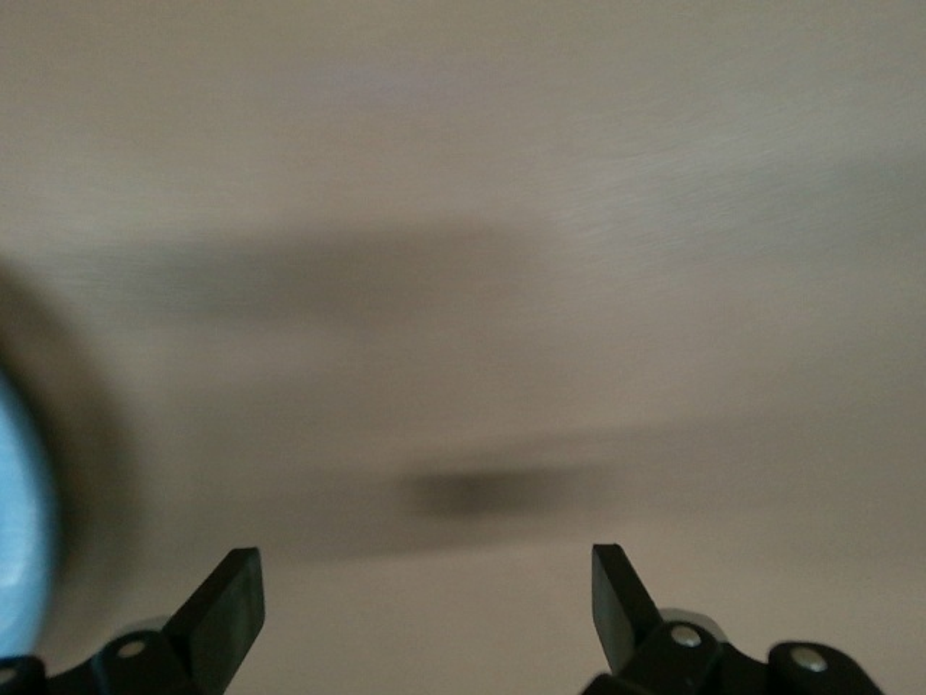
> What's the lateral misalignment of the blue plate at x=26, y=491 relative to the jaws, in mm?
left: 141 millimeters
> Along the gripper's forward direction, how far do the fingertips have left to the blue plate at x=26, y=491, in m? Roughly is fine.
0.03 meters
